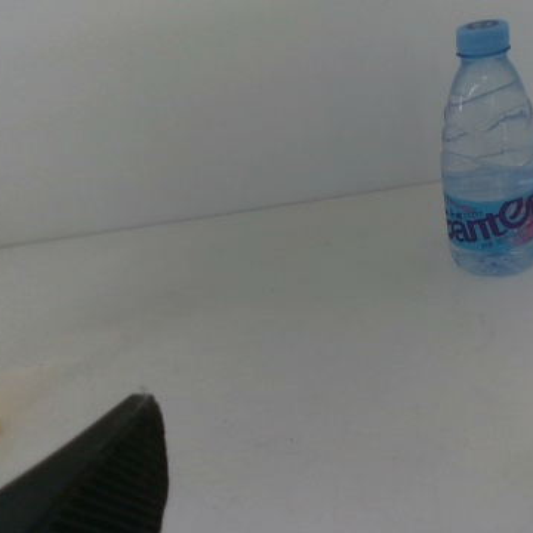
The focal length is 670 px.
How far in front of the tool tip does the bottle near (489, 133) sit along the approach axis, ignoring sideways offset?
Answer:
About 32.9cm.
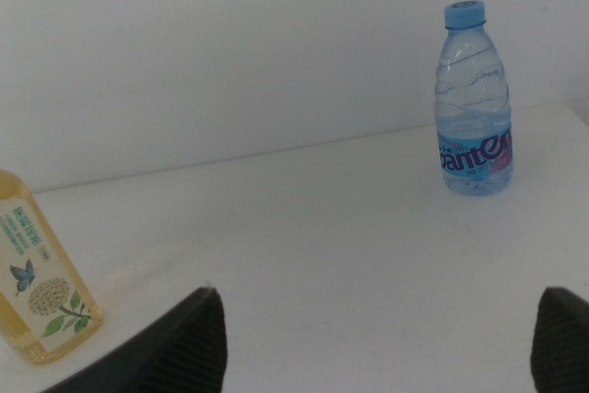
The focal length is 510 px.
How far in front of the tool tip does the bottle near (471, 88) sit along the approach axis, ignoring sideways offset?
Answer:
About 32.9cm.
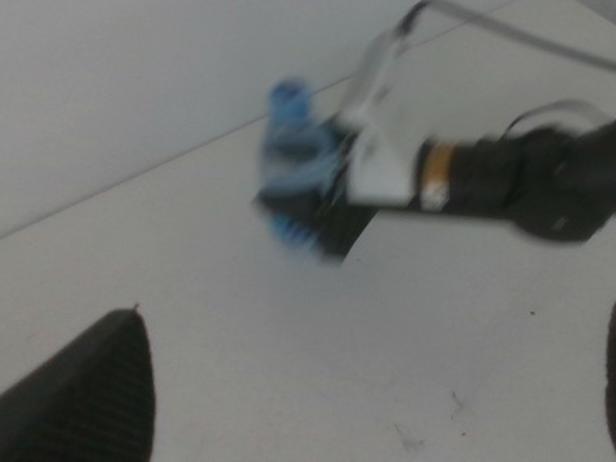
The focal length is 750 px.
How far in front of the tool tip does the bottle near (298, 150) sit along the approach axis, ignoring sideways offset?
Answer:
About 41.1cm.
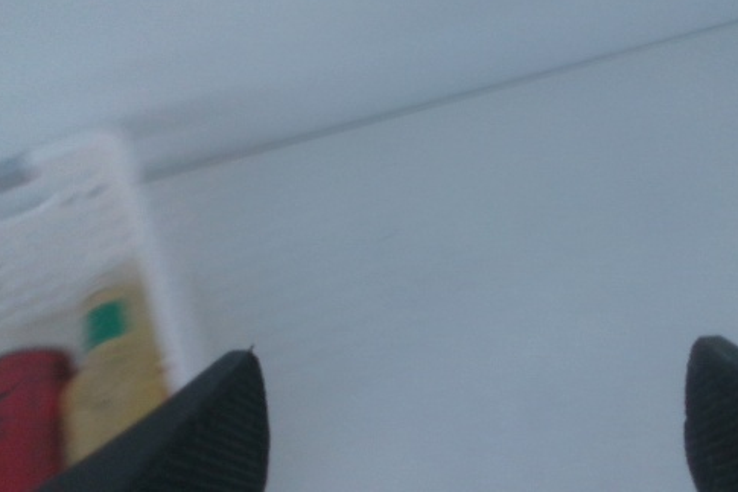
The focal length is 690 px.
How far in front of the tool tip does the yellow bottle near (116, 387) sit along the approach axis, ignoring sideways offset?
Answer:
About 26.6cm.
